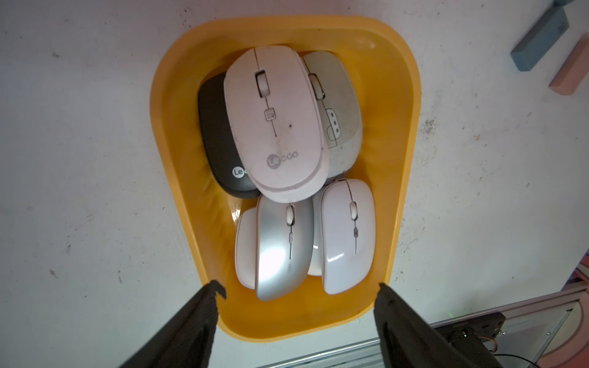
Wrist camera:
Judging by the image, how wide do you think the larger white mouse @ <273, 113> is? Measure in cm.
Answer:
5.7
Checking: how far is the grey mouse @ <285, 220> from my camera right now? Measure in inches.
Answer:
6.8
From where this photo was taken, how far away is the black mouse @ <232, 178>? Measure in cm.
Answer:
16.6
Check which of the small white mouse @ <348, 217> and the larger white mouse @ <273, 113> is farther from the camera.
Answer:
small white mouse
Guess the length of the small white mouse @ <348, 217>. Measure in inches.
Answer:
4.1
